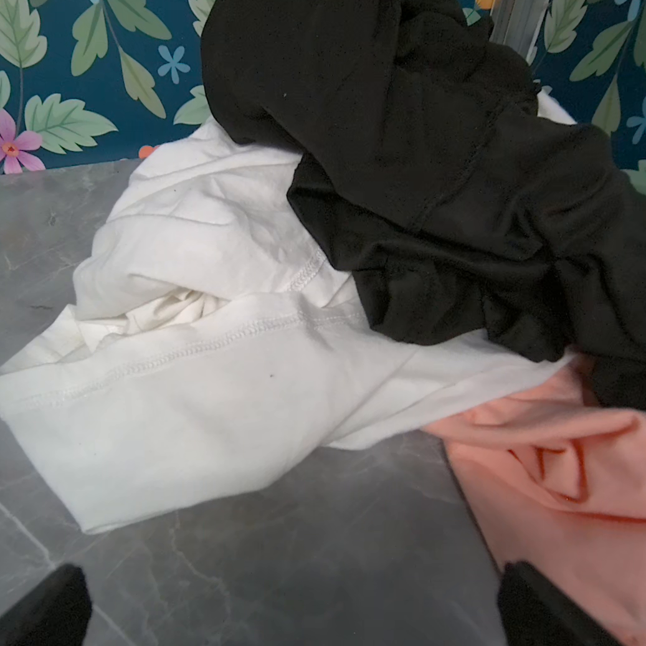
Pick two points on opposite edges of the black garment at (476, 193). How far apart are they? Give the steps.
Real size ≈ 11.7 cm
Opposite edges: (359, 289), (562, 125)
Size in the image = √((562 - 359)² + (289 - 125)²) = 261 px
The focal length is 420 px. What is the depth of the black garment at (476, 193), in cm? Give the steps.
Depth = focal length × real size / size in the image = 420 × 11.7 / 261 = 18.8 cm
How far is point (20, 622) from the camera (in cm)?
7.2
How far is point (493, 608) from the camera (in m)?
0.155
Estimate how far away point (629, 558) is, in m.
0.135
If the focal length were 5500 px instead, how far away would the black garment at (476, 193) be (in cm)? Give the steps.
Depth = focal length × real size / size in the image = 5500 × 11.7 / 261 = 246.6 cm
